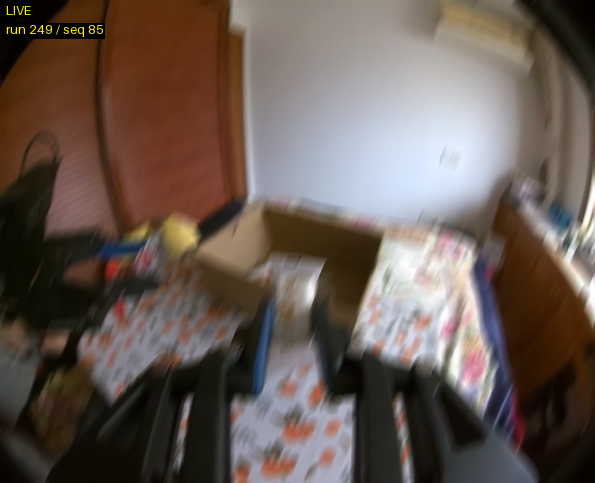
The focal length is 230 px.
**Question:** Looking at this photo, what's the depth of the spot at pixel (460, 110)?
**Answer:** 121.7cm

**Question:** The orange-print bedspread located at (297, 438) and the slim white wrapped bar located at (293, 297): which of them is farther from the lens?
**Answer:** the orange-print bedspread

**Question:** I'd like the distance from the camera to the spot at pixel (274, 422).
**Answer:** 25.2cm

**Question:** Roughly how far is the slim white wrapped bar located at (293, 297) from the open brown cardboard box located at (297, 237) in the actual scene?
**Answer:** 44.6cm

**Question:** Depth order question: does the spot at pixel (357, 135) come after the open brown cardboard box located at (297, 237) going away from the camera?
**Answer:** yes

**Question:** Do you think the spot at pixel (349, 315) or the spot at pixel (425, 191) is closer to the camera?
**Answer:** the spot at pixel (349, 315)

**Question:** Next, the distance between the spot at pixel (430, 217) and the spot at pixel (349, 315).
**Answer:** 195.7cm

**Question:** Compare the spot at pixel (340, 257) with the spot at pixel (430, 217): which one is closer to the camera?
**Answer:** the spot at pixel (340, 257)

